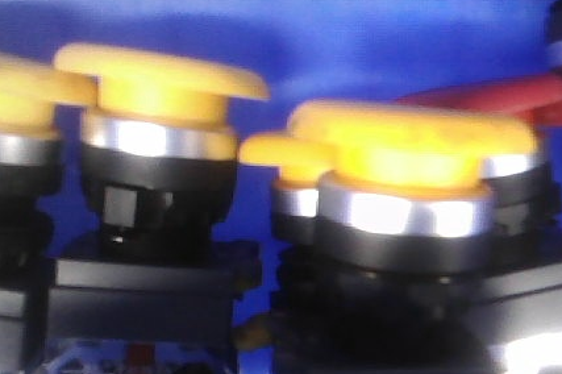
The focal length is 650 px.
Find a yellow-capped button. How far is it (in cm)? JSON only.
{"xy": [144, 84], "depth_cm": 10.5}
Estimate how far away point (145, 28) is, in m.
0.138
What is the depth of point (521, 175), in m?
0.128
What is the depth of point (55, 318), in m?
0.110
